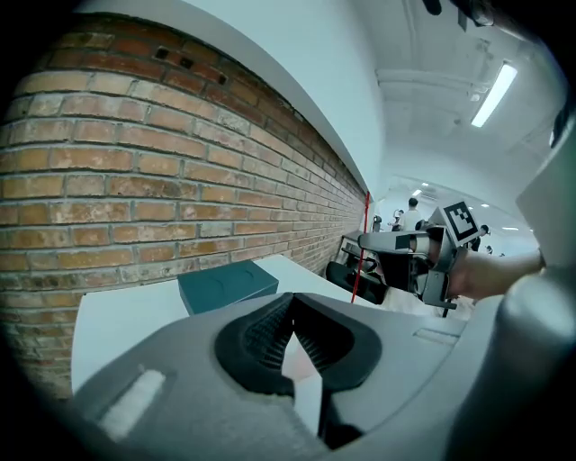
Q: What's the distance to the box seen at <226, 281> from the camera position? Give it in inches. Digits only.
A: 13.0
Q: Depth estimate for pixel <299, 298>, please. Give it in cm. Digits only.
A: 9.6
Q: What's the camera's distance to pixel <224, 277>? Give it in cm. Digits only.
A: 34.1
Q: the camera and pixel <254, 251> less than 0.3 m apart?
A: no
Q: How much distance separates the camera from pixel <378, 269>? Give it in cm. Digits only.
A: 21.5
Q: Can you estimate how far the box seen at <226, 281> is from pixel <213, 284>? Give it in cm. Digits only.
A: 3.5
